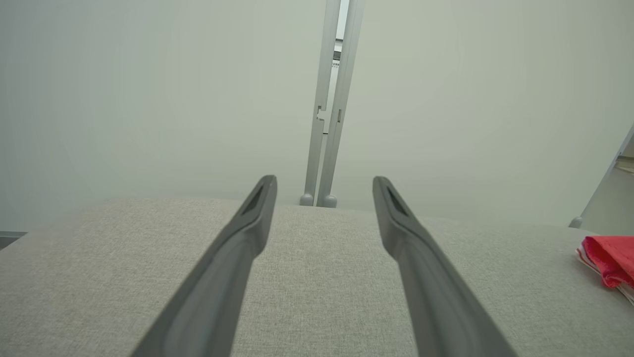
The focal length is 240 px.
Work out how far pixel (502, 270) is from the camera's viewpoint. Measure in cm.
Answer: Roughly 32.8 centimetres
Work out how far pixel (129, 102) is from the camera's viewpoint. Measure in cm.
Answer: Roughly 59.0 centimetres
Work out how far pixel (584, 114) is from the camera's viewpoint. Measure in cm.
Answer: Roughly 69.6 centimetres
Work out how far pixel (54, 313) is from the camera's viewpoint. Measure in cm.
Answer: Roughly 20.7 centimetres
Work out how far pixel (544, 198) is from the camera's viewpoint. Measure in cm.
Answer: Roughly 81.0 centimetres
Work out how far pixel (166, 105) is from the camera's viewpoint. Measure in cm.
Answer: Roughly 60.2 centimetres
